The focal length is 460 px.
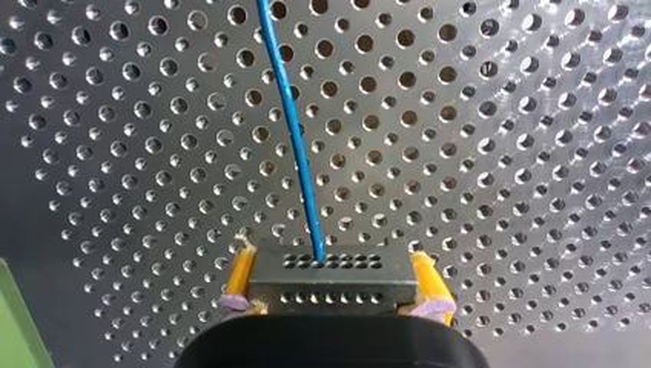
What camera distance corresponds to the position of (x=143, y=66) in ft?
0.770

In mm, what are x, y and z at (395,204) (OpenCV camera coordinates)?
(40, 5, 270)

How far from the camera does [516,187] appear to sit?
0.257 meters

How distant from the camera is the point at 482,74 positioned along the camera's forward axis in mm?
237

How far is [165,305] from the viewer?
303 millimetres

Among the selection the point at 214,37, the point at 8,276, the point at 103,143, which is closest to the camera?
the point at 214,37

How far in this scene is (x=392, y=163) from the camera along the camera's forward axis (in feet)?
0.833

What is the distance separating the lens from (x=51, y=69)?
9.32 inches

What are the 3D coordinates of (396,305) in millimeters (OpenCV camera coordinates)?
(17, 27, 116)

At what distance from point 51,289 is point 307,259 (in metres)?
0.253

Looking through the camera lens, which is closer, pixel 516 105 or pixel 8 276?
pixel 516 105

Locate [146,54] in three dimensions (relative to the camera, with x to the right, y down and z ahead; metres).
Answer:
(-0.091, -0.072, 0.233)

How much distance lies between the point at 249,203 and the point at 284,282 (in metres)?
0.159

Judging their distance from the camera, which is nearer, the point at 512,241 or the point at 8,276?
the point at 512,241

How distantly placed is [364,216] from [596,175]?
128 mm

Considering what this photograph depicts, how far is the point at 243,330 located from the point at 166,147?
0.645 feet

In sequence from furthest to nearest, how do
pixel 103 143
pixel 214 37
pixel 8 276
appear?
pixel 8 276, pixel 103 143, pixel 214 37

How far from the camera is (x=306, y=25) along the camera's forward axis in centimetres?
22.4

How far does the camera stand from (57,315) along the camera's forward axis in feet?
1.012

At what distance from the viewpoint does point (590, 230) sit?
271mm

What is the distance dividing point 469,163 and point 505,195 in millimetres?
29

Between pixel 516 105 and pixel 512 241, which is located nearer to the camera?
pixel 516 105

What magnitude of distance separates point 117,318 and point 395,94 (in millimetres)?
231
